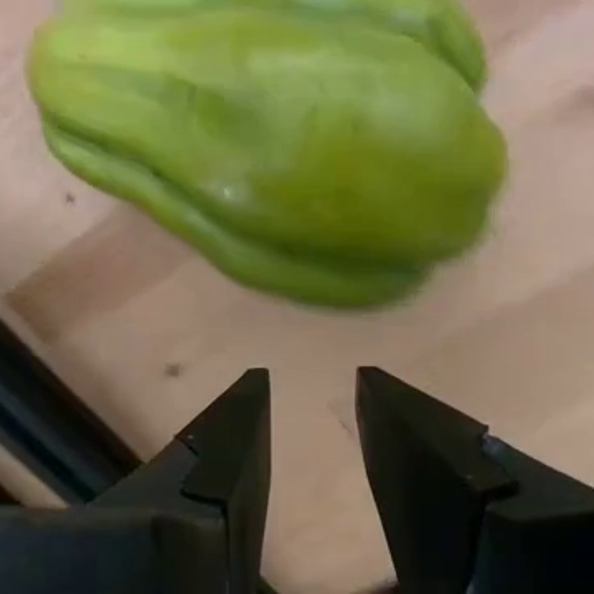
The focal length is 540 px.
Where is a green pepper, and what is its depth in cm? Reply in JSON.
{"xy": [276, 117], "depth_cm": 10.1}
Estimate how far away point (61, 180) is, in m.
0.155
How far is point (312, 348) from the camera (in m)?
0.176
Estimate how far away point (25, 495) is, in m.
0.205
